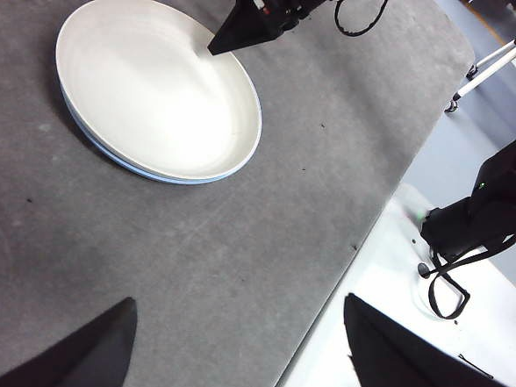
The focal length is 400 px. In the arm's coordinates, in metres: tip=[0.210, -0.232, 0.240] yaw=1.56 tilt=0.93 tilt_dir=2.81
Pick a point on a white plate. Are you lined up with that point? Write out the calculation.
White plate: at (174, 109)
Where the gripper would land if it went straight down: (129, 381)
Gap right in the picture ≈ 0.006 m
Gap up in the picture ≈ 0.256 m
Picture right, in the arm's axes = (cos(yaw), sin(yaw)) = (cos(1.56), sin(1.56)) = (0.011, 1.000)
Picture up, in the arm's axes = (-sin(yaw), cos(yaw)) = (-1.000, 0.011)
Move = gap right · picture right + gap up · picture up = 0.006 · (0.011, 1.000) + 0.256 · (-1.000, 0.011) = (-0.256, 0.009) m
Goal = tip + move = (0.210, -0.232) + (-0.256, 0.009) = (-0.046, -0.223) m
Distance to move = √((-0.256)² + 0.009²) = 0.256 m
Lined up (within 0.02 m)? 0.256 ≥ 0.02, so no
